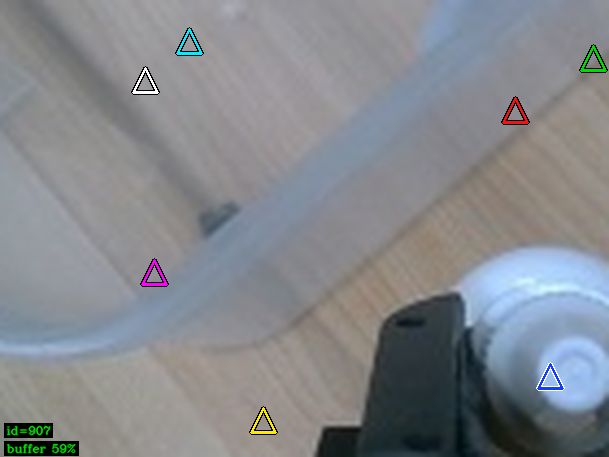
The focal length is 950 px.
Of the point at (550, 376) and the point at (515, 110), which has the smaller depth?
The point at (550, 376)

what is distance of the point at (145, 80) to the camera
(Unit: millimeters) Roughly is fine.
Around 264 millimetres

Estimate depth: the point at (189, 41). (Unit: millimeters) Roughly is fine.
Around 263 millimetres

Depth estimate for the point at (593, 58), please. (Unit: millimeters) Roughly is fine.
Around 238 millimetres

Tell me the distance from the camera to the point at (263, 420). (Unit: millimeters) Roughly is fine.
Around 245 millimetres

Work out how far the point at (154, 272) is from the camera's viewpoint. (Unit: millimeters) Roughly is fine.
Around 255 millimetres

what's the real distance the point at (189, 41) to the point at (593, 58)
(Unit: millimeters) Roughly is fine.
Around 106 millimetres

